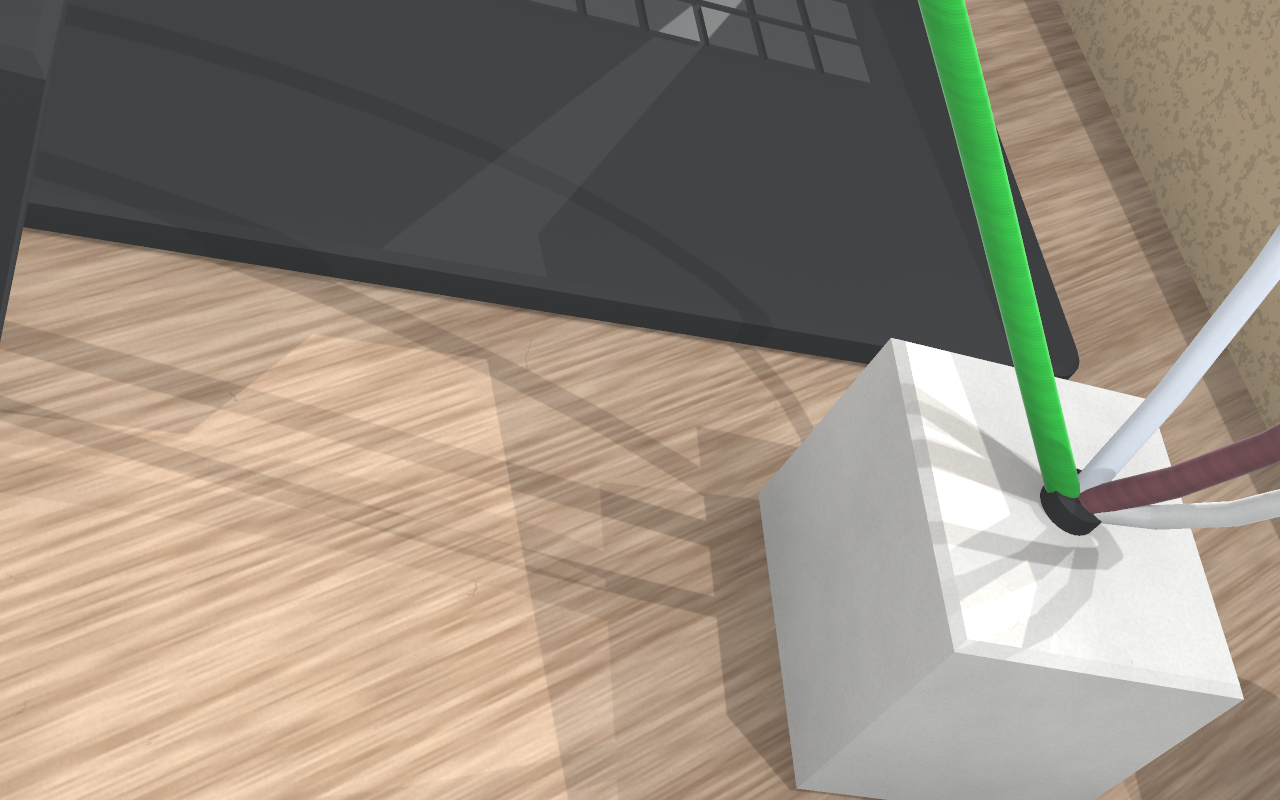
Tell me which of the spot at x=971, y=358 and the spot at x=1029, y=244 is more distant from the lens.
The spot at x=1029, y=244, it's more distant.

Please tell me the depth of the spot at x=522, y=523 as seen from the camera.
Close to 36.1 cm.

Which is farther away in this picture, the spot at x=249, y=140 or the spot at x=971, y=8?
That would be the spot at x=971, y=8.

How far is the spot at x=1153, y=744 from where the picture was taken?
About 34.1 cm.

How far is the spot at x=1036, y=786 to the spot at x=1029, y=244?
Somewhere around 18.1 cm.

